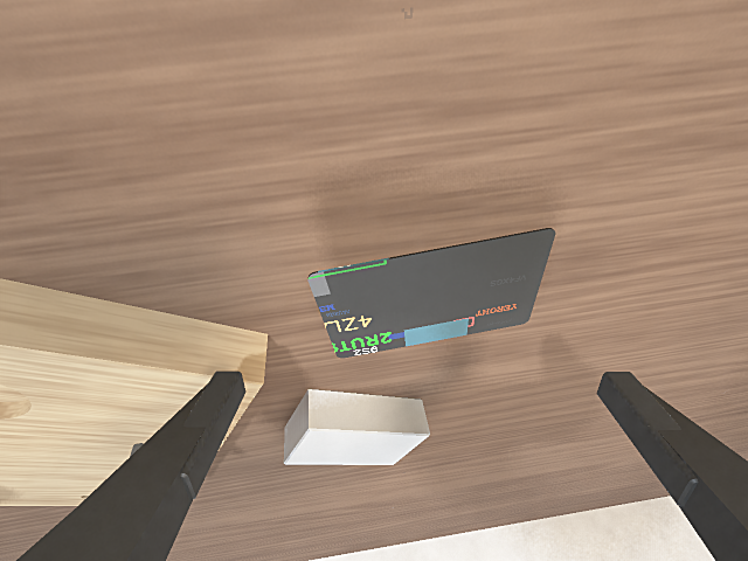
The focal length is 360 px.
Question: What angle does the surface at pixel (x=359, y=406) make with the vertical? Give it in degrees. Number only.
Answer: 0

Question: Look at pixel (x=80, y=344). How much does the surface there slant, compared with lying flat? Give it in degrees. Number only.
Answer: 90

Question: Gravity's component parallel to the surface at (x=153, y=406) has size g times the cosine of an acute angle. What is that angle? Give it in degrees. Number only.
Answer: 90

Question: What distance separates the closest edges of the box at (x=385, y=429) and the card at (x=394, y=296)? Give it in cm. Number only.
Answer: 2.9

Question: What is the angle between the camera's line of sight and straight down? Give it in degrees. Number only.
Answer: 46

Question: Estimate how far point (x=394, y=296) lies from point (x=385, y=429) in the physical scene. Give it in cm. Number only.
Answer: 8.0

